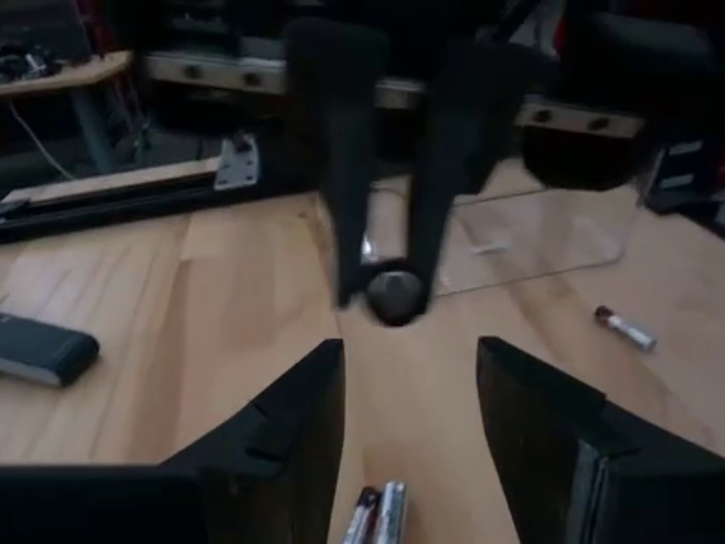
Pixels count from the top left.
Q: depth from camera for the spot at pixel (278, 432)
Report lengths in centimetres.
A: 6.5 centimetres
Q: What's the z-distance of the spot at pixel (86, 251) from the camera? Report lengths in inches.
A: 20.3 inches
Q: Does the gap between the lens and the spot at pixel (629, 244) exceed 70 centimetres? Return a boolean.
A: False
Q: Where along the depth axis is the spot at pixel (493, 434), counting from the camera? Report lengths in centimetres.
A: 9.4 centimetres
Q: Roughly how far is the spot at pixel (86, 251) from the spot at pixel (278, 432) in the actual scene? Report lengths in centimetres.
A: 53.5 centimetres
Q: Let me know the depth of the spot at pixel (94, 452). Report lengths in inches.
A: 11.4 inches
